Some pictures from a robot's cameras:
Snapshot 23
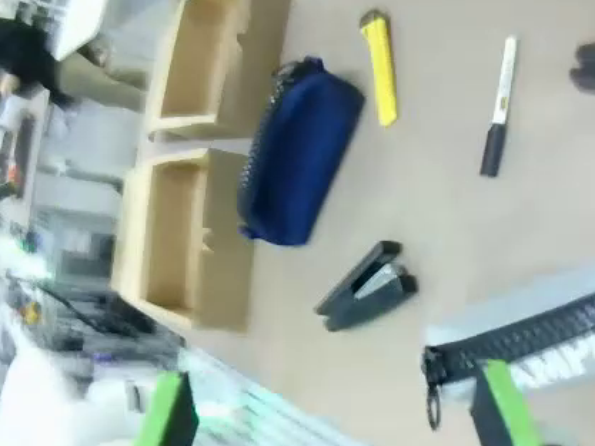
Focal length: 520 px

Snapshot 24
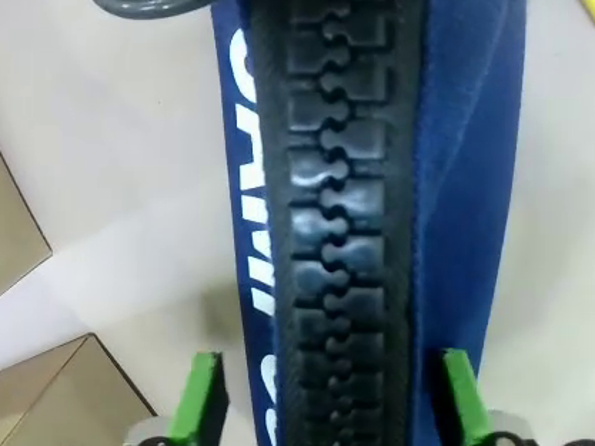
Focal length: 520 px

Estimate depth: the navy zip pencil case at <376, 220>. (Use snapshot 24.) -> It's about 8 centimeters away.
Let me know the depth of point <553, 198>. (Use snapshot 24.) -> Estimated at 16 centimeters.
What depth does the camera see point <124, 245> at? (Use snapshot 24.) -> About 18 centimeters from the camera.
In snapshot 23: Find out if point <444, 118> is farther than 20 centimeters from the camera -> Yes.
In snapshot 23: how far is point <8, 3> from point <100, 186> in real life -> About 190 centimeters.
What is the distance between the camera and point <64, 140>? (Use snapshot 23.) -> Depth: 457 centimeters.
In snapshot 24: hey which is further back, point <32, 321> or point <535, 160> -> Point <32, 321> is further away.
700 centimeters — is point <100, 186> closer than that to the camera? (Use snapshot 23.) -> Yes.
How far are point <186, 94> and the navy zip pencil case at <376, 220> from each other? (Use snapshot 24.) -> Somewhere around 11 centimeters.
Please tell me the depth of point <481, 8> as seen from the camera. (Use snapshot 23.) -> Estimated at 47 centimeters.
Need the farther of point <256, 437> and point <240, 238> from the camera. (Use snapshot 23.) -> The farther one is point <256, 437>.
